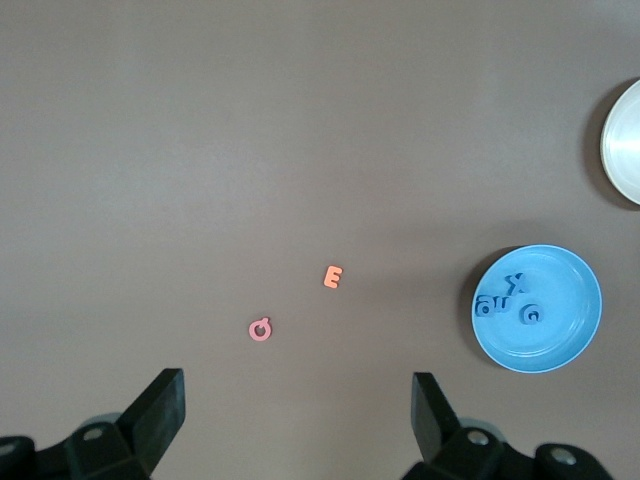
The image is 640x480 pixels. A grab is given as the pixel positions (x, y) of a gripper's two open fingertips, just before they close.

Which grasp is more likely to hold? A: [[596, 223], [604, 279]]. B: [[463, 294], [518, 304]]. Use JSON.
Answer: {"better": "B", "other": "misses"}

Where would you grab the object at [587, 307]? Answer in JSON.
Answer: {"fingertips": [[531, 238], [532, 295]]}

